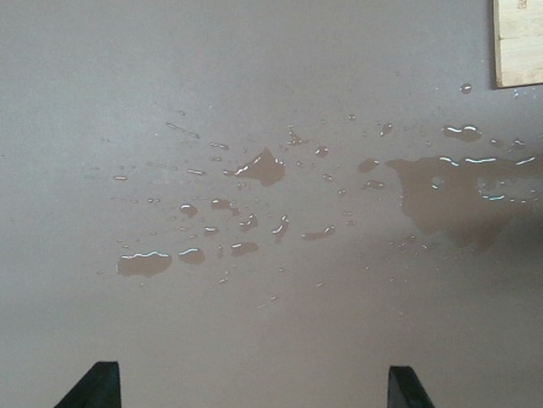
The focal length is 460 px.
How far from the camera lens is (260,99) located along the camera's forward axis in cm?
56.4

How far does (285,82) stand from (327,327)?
1.052 feet

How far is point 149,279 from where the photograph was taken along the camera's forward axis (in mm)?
605

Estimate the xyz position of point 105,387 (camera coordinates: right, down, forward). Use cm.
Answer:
(-5.0, 5.6, 13.7)

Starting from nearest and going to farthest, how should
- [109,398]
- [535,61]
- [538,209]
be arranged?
[109,398] → [535,61] → [538,209]

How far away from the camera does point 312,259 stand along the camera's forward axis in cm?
59.0

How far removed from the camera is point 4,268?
0.612 m

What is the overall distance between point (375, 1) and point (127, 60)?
0.306m

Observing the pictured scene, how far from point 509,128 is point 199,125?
0.383 meters

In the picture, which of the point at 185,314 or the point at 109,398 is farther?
the point at 185,314

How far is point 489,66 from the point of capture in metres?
0.544

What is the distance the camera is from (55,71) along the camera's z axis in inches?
22.43

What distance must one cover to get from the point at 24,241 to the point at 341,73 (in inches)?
18.24

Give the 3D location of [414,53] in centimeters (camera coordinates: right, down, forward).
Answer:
(17.1, -18.1, 54.7)

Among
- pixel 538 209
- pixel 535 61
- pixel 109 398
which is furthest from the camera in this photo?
pixel 538 209

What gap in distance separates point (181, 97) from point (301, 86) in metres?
0.148

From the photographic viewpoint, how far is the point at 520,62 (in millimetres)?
533

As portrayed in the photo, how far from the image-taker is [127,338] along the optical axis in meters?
0.619

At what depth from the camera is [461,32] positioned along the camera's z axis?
54.0 centimetres

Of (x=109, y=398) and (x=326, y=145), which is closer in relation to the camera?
(x=109, y=398)

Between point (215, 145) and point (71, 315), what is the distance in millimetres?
306

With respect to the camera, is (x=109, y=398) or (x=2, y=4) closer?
(x=109, y=398)

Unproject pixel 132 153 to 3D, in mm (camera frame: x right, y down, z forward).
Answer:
(-175, -63, 581)
